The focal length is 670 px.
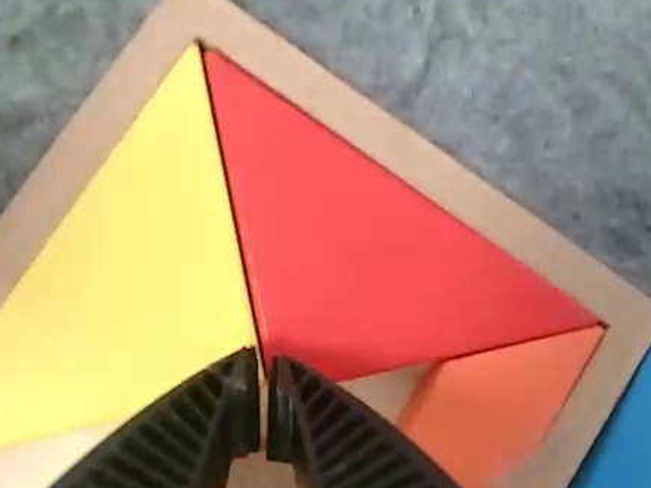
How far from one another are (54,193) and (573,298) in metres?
0.104

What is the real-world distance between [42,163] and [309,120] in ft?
0.169

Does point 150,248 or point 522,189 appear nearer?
point 150,248

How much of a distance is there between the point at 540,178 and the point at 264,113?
0.207ft

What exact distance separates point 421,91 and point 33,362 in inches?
3.79

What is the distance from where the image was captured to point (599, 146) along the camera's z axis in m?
0.152

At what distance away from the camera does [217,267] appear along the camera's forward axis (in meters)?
0.128

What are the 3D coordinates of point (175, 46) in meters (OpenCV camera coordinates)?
(-0.029, -0.038, 0.131)

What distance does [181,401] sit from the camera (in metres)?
0.104

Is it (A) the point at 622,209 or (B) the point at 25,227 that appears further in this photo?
(A) the point at 622,209

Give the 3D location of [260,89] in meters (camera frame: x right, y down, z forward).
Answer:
(-0.013, -0.030, 0.132)

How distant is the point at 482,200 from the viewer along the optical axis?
136 millimetres

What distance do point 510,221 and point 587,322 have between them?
0.085 ft

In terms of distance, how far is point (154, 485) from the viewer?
0.087m

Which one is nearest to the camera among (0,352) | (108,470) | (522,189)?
(108,470)

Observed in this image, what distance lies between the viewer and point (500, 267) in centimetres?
13.5

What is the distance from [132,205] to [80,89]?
0.096 feet

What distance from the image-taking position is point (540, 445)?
0.134 metres

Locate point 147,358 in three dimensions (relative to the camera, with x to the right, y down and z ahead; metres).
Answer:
(-0.033, 0.021, 0.124)

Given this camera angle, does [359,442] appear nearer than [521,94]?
Yes

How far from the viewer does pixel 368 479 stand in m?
0.091

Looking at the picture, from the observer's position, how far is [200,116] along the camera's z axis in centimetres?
13.0

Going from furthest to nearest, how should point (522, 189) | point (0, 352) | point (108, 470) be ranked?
point (522, 189)
point (0, 352)
point (108, 470)
